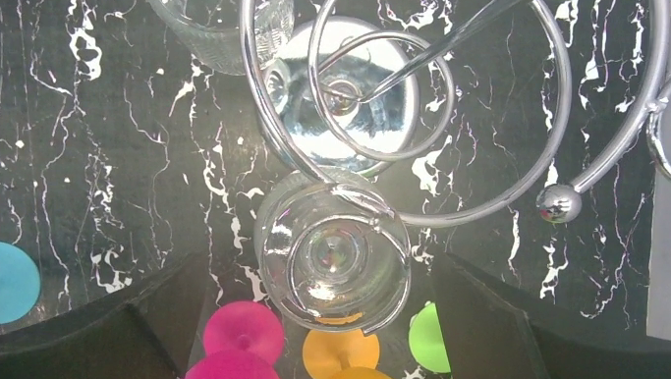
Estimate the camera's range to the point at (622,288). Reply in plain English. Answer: Looks like 0.437 m.
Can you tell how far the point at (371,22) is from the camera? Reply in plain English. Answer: The camera is 0.389 m from the point at (371,22).
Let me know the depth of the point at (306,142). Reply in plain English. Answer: I'd say 0.374 m.
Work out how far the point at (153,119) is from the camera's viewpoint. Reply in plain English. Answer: Roughly 0.371 m from the viewpoint.
